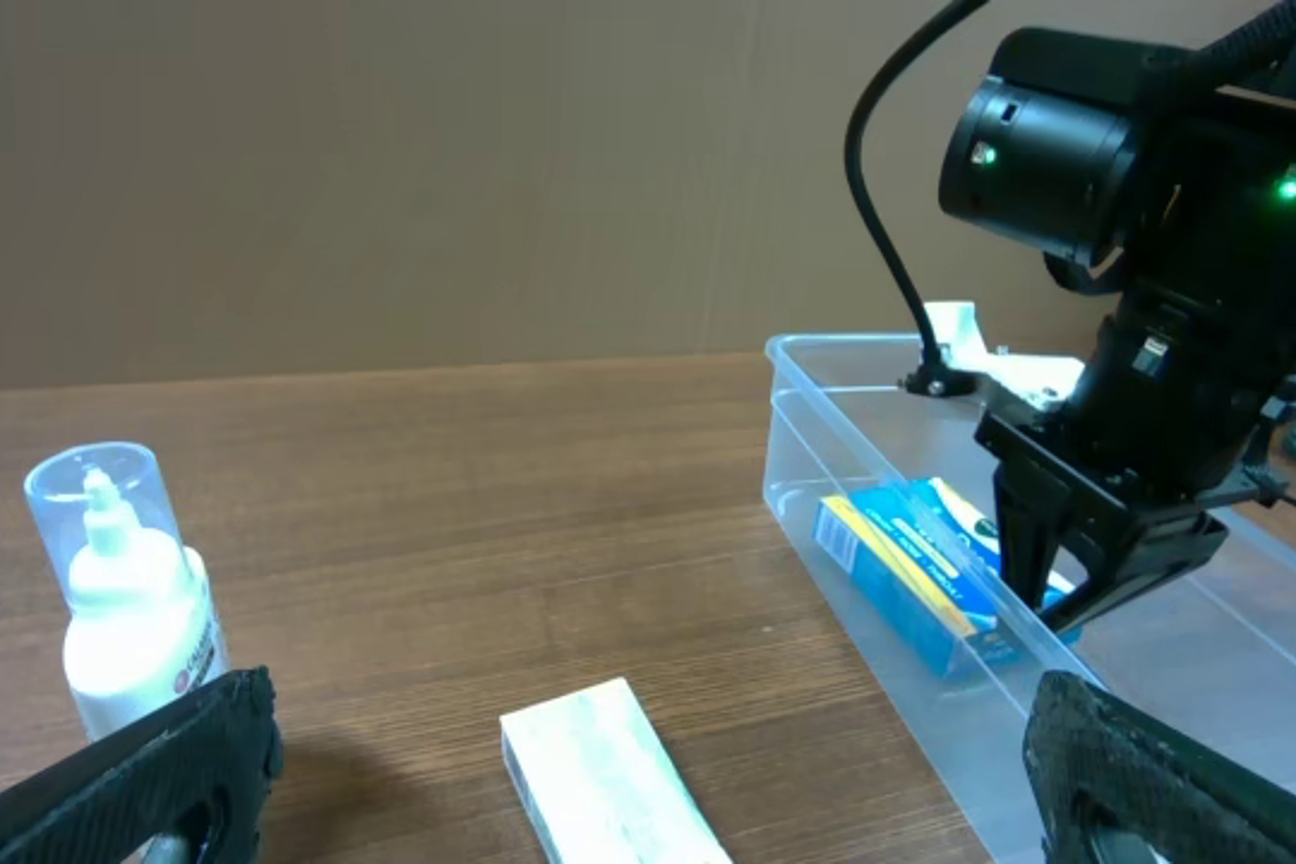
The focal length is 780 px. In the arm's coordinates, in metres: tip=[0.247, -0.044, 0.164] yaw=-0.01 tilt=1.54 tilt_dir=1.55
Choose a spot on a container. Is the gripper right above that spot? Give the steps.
Container: pixel (1261, 658)
Spot straight below the gripper: below the image
Offset right in the image ~ 0.246 m
Offset up in the image ~ 0.156 m
Image right, in the arm's axes = (cos(yaw), sin(yaw)) = (cos(-0.01), sin(-0.01)) = (1.000, -0.010)
Image up, in the arm's axes = (-sin(yaw), cos(yaw)) = (0.010, 1.000)
Move = offset right * image right + offset up * image up = 0.246 * (1.000, -0.010) + 0.156 * (0.010, 1.000) = (0.248, 0.154) m
Target = tip + move = (0.247, -0.044) + (0.248, 0.154) = (0.495, 0.110) m
Length of the move = sqrt(0.248**2 + 0.154**2) = 0.292 m
Lined up (within 0.02 m)? 0.292 >= 0.02, so no
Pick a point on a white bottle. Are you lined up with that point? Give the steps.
White bottle: pixel (145, 651)
Spot straight below the gripper: below the image
Offset right in the image ~ -0.131 m
Offset up in the image ~ 0.089 m
Image right, in the arm's axes = (cos(yaw), sin(yaw)) = (cos(-0.01), sin(-0.01)) = (1.000, -0.010)
Image up, in the arm's axes = (-sin(yaw), cos(yaw)) = (0.010, 1.000)
Move = offset right * image right + offset up * image up = -0.131 * (1.000, -0.010) + 0.089 * (0.010, 1.000) = (-0.130, 0.090) m
Target = tip + move = (0.247, -0.044) + (-0.130, 0.090) = (0.117, 0.046) m
Length of the move = sqrt((-0.130)**2 + 0.090**2) = 0.158 m
Lined up (within 0.02 m)? 0.158 >= 0.02, so no
